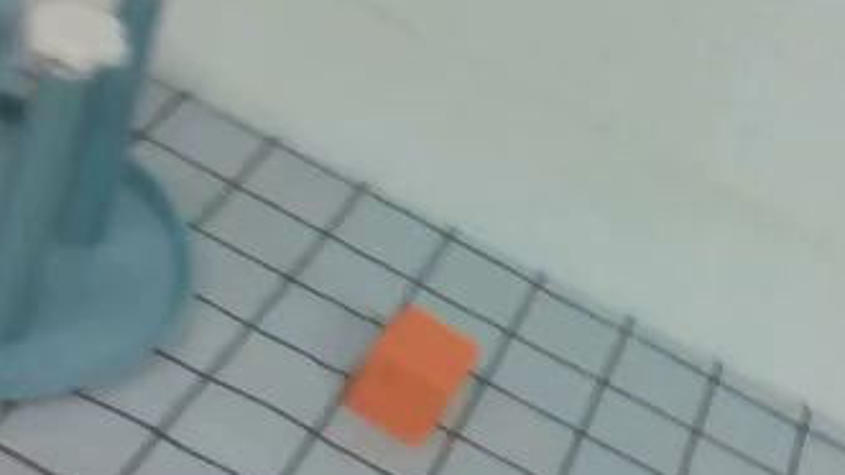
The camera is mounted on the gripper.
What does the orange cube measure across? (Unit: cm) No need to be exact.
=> 4cm.
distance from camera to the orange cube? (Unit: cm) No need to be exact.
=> 62cm.
